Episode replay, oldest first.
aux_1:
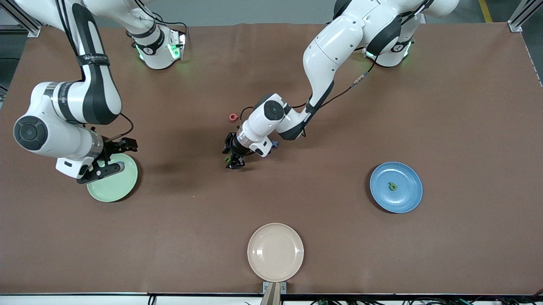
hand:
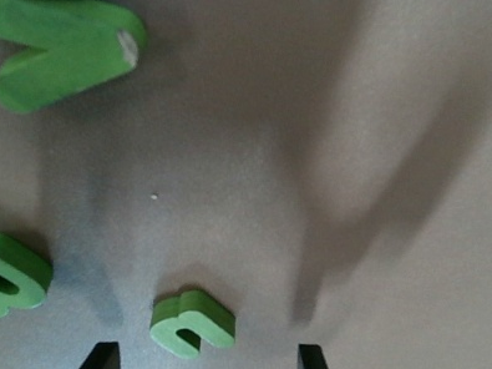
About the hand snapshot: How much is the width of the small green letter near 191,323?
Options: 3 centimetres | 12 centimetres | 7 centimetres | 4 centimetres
3 centimetres
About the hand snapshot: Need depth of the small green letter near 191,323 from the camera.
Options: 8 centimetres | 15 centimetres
15 centimetres
